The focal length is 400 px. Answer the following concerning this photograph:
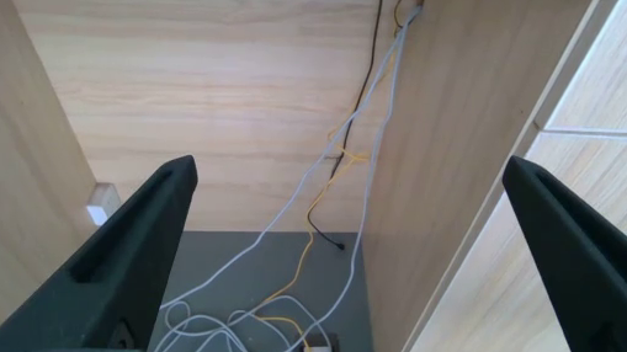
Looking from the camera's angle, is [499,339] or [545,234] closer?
[545,234]

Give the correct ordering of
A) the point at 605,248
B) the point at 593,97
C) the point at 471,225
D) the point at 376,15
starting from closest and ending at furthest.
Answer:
the point at 605,248 < the point at 593,97 < the point at 471,225 < the point at 376,15

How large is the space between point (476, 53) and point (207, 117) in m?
0.612

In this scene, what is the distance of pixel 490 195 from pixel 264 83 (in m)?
0.557

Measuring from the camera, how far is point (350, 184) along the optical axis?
3.538 feet

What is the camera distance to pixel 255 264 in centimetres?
113.2

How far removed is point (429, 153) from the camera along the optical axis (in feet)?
2.156

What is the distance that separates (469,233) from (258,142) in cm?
59.5

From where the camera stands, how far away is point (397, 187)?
0.838m

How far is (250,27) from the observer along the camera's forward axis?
79.7 centimetres

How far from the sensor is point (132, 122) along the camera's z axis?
94.7 cm

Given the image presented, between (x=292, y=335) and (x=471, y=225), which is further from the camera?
(x=292, y=335)

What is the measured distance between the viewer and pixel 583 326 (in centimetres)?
9.2

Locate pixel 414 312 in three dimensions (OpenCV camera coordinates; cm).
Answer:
(17.1, 23.4, 70.4)

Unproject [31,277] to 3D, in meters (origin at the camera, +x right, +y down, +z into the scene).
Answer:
(-0.542, 0.196, 0.811)

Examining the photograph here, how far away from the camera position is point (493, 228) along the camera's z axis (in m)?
0.470

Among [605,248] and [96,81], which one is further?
[96,81]

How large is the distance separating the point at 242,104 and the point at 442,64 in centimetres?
45.8

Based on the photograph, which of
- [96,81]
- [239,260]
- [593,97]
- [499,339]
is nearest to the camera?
[593,97]

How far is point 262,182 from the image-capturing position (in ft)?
3.537

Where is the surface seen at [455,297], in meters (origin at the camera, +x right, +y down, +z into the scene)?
(0.199, 0.172, 0.581)

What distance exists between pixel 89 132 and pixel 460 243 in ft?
2.761

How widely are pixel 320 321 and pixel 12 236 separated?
671mm
